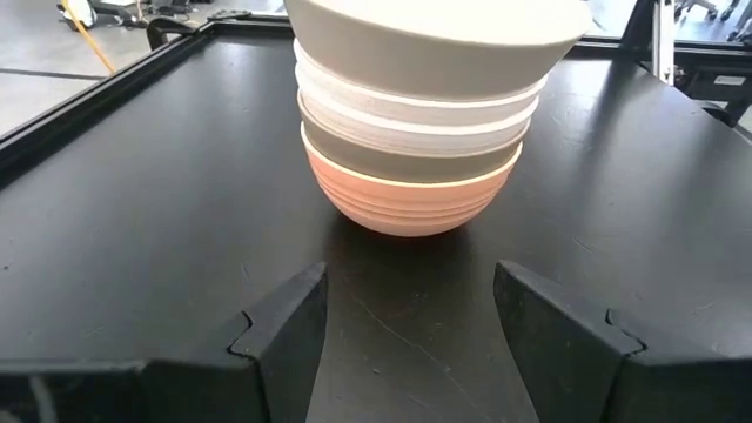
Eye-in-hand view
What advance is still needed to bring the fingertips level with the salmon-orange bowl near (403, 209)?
11.3 cm
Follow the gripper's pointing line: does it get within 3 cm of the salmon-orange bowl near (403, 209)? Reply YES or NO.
YES
